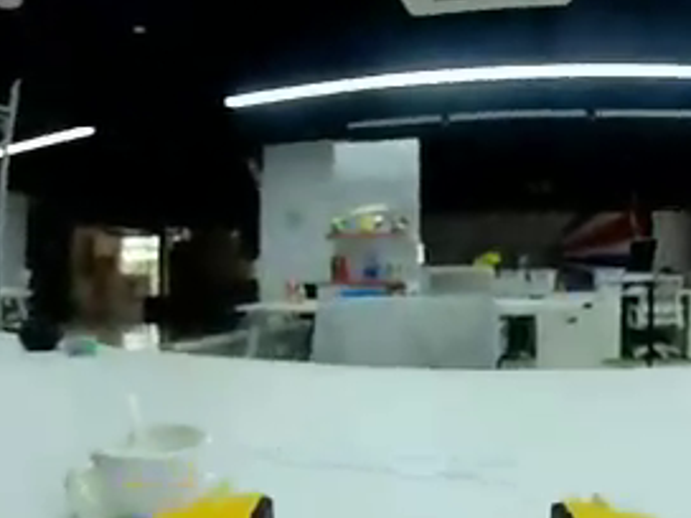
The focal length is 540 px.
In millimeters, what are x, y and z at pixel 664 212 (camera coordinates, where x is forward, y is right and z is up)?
(4908, 3319, 494)

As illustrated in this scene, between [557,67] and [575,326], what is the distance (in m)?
1.986

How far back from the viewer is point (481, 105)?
4901 mm

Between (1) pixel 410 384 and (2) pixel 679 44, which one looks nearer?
(1) pixel 410 384

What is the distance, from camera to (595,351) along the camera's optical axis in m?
2.956

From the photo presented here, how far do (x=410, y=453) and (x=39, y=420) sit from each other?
50.6 centimetres

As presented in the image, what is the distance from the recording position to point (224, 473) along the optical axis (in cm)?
50.6

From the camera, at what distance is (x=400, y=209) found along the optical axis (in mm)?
4318

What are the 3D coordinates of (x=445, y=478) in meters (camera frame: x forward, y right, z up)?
(0.487, 0.094, -0.215)

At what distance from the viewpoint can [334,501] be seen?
1.454 ft

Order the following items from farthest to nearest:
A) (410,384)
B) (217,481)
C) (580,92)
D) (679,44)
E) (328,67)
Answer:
(580,92) → (328,67) → (679,44) → (410,384) → (217,481)

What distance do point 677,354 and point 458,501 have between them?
5397mm

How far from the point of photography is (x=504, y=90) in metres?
4.499

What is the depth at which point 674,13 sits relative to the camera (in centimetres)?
269.1

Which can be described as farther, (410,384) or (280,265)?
(280,265)

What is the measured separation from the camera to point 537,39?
10.894 ft

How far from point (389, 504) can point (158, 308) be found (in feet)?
18.114

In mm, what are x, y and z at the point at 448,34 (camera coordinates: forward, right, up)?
(3386, 672, 1535)

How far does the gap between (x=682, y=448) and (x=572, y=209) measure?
506.1 centimetres

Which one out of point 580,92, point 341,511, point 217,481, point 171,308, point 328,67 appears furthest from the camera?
point 171,308

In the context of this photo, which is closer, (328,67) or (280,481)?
(280,481)

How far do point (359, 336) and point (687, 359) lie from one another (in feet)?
15.751

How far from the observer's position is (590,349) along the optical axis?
2.955 meters
